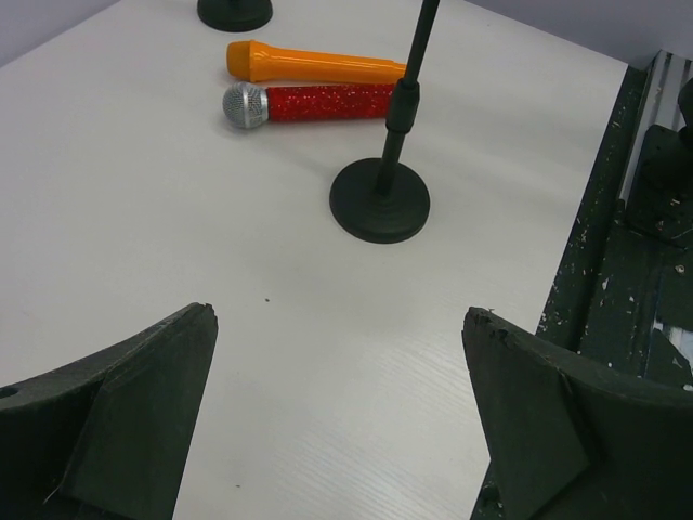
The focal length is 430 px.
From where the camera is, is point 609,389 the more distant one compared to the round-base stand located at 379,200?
nope
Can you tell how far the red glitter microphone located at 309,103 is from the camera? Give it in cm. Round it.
Close to 49cm.
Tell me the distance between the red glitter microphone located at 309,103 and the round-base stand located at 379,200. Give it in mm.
Estimated: 152mm.
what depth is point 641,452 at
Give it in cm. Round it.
Somewhere near 6cm.
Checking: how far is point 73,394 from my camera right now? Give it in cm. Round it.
About 7cm.
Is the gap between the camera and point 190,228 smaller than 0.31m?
nope
